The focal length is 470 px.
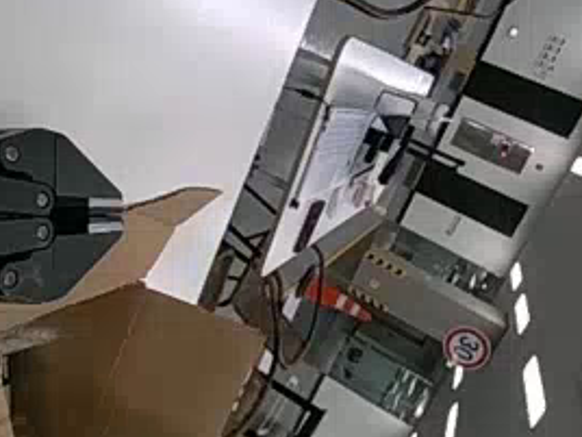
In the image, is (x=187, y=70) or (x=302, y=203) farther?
(x=302, y=203)

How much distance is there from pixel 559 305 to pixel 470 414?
8.105 feet

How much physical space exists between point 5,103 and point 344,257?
290.87 inches

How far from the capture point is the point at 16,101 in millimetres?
259

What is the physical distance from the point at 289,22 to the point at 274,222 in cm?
65.7

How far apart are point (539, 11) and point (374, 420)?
30.208 feet

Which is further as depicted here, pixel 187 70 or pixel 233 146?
pixel 233 146

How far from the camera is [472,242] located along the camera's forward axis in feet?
33.895

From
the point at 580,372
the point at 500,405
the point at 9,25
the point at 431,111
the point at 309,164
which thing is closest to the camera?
the point at 9,25

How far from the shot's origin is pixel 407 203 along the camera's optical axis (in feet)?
35.648

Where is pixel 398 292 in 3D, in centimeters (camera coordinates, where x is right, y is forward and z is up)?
(190.8, 826.3, -130.7)

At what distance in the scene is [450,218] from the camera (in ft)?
34.343

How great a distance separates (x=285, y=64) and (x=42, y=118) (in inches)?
11.41

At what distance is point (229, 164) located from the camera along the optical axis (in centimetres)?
51.0

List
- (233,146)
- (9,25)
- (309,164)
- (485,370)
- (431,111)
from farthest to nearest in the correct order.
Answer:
(485,370), (431,111), (309,164), (233,146), (9,25)

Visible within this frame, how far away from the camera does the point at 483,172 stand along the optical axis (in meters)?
10.019

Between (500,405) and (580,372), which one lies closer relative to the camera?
(580,372)

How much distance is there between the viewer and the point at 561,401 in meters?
4.224

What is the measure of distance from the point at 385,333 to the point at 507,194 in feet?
15.152

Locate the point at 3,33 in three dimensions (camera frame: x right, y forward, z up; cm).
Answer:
(-14.1, 23.5, 9.1)

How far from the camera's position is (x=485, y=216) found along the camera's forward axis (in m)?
10.127

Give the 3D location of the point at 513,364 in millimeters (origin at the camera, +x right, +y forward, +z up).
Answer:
(3039, 6270, -1988)

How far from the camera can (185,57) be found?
36.3 cm
